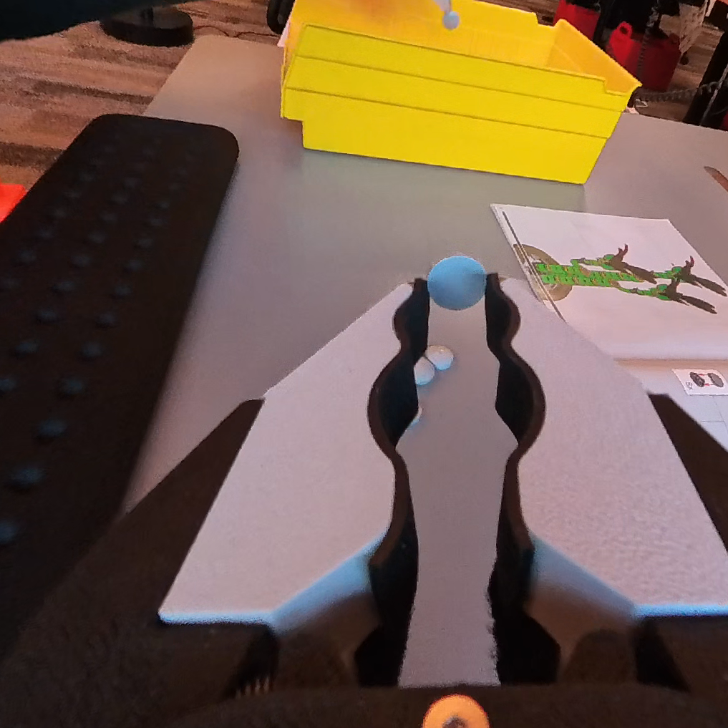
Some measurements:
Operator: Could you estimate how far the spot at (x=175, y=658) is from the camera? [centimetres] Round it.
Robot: 7
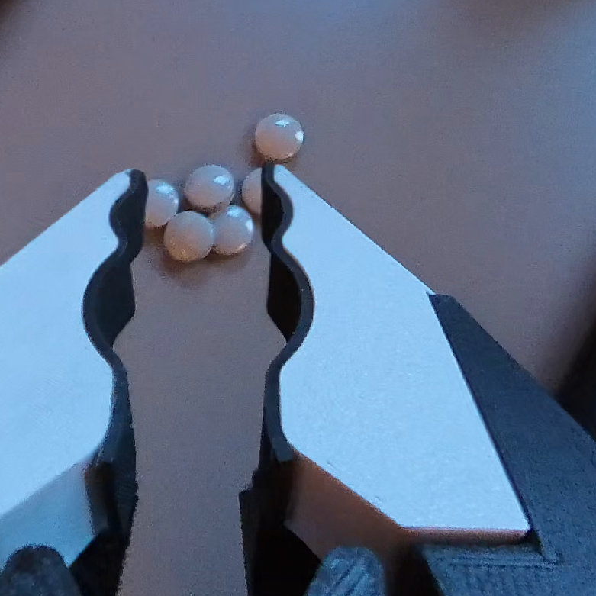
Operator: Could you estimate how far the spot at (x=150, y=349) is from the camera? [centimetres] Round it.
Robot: 19
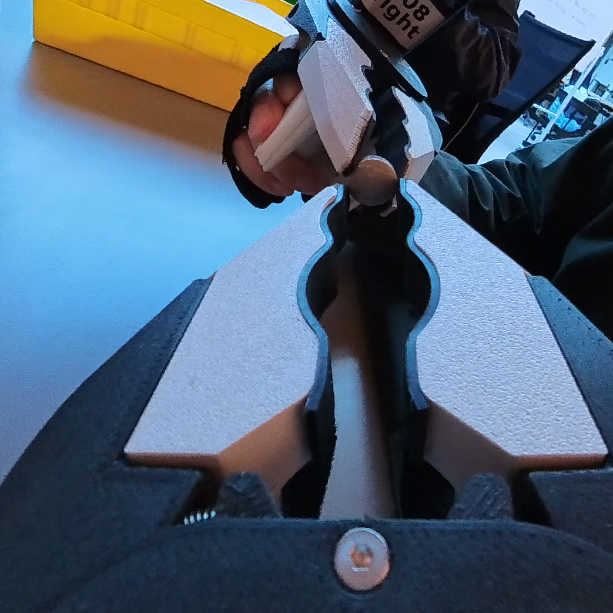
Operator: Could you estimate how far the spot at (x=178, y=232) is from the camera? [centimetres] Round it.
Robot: 34
